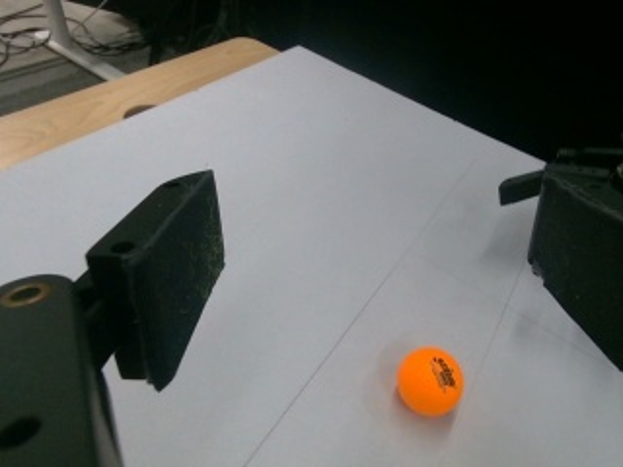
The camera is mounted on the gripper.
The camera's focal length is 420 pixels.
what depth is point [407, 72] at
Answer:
around 130.2 centimeters
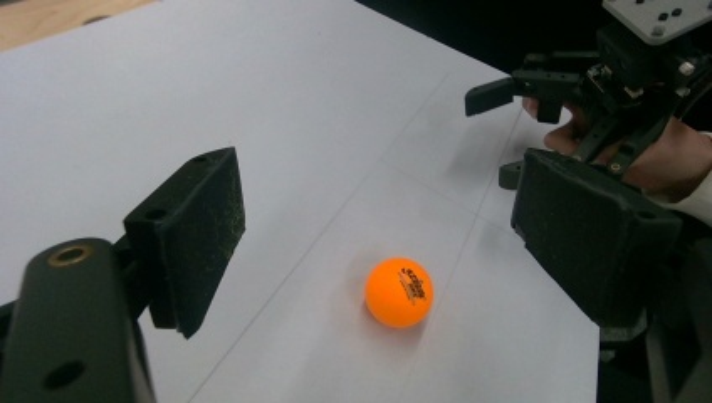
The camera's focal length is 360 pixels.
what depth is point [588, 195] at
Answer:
around 7.9 centimeters
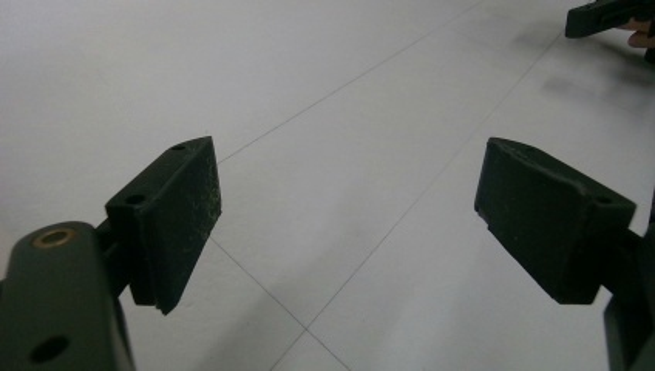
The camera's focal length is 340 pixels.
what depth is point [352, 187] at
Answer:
around 18.0 centimeters
